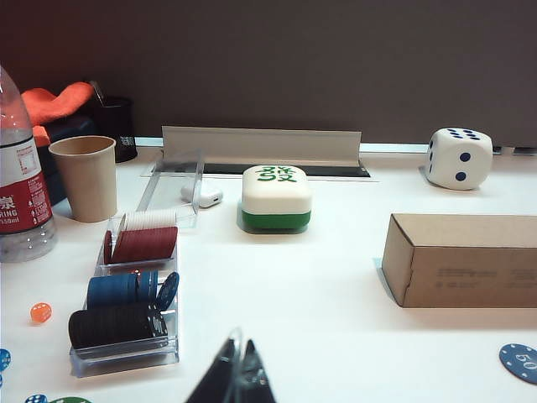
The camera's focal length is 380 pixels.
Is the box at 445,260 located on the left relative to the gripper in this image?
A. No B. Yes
A.
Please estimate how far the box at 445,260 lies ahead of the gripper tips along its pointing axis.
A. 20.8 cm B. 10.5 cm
A.
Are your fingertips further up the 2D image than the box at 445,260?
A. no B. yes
A.
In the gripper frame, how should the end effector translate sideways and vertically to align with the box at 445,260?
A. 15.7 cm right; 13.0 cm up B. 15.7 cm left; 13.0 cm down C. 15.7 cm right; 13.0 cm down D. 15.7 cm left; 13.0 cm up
C.
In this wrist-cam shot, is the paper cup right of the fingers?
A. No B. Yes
A.
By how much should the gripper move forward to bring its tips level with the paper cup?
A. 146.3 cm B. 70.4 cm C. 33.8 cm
C.
